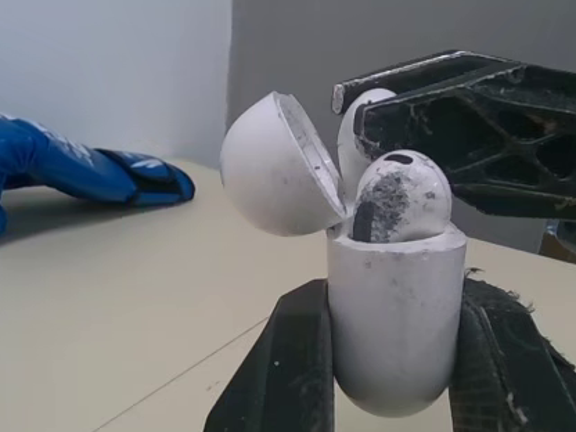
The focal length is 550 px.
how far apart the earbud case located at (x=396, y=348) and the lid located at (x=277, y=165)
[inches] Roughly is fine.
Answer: Around 1 in.
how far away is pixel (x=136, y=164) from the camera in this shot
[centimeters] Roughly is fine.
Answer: Around 63 cm.
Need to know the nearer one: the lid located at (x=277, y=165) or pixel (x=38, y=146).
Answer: The lid located at (x=277, y=165).
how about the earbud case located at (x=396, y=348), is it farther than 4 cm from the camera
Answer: Yes.
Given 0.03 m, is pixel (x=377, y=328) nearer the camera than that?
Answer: No.
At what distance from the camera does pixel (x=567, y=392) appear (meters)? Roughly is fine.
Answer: Around 0.06 m.
